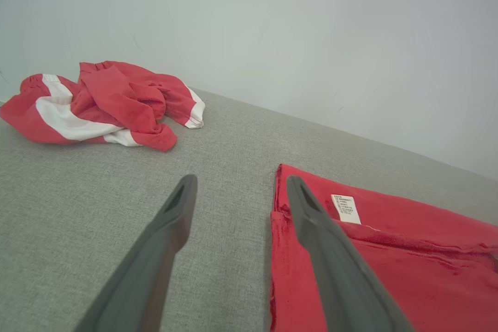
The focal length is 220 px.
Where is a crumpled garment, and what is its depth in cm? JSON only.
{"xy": [99, 101], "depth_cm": 22.6}
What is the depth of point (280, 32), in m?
0.52
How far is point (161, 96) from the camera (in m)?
0.28
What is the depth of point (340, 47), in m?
0.53
